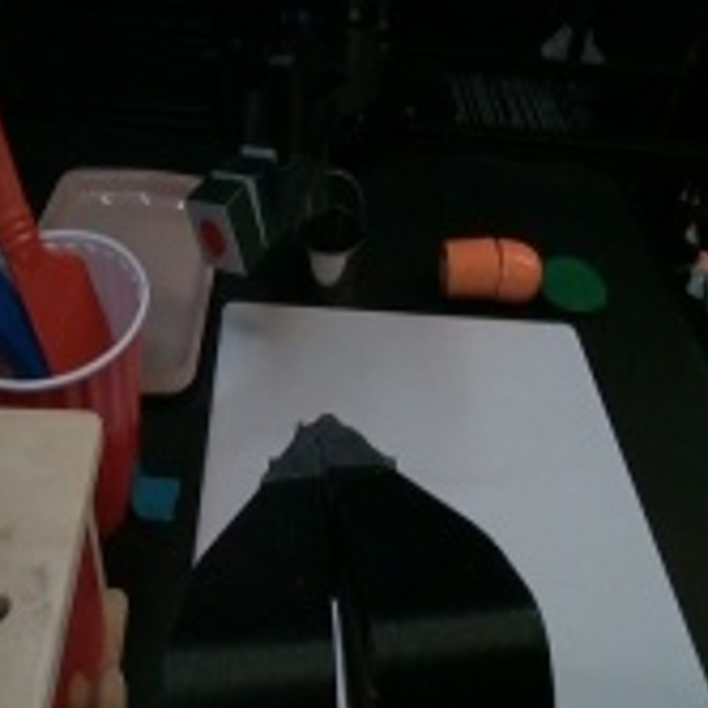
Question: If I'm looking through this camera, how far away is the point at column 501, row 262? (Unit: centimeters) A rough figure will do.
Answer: 51 centimeters

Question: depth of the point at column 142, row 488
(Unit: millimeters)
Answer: 385 millimeters

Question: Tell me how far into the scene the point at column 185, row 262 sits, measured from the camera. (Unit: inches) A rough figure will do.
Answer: 21 inches

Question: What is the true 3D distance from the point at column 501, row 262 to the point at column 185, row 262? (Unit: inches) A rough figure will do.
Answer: 10 inches

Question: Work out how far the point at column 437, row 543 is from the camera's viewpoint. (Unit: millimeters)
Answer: 93 millimeters

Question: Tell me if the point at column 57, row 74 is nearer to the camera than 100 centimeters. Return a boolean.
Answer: True

